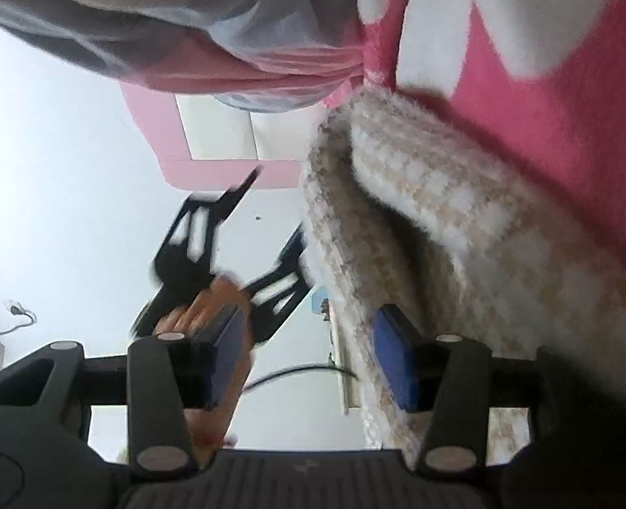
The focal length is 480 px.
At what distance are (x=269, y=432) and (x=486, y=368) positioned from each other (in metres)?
1.802

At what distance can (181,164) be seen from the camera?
1390 mm

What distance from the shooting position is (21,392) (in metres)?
0.075

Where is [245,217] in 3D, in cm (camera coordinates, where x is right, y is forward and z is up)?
(-22.1, 159.8, 12.2)

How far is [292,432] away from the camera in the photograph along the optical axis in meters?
1.746

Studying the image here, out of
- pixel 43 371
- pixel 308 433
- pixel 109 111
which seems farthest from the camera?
pixel 308 433

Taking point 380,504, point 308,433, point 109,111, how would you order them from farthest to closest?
1. point 308,433
2. point 109,111
3. point 380,504

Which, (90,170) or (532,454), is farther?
(90,170)

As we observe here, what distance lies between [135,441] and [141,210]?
1.523m

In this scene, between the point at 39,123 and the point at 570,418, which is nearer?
the point at 570,418

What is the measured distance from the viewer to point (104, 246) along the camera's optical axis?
5.222ft

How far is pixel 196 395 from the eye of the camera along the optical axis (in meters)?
0.097

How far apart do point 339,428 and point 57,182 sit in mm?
1303

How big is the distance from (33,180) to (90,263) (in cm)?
37.8

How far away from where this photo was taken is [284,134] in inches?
50.26

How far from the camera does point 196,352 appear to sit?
97mm

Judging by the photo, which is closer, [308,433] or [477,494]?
[477,494]

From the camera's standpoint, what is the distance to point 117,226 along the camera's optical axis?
153.3cm

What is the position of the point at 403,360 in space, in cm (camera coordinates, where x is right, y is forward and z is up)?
(1.8, 9.8, -2.2)

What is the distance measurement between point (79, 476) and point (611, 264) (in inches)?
3.97

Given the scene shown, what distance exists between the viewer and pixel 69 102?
4.030 ft

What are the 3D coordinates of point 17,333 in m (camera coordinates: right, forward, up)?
(-1.358, 1.949, -0.394)

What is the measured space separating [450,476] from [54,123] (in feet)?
4.935
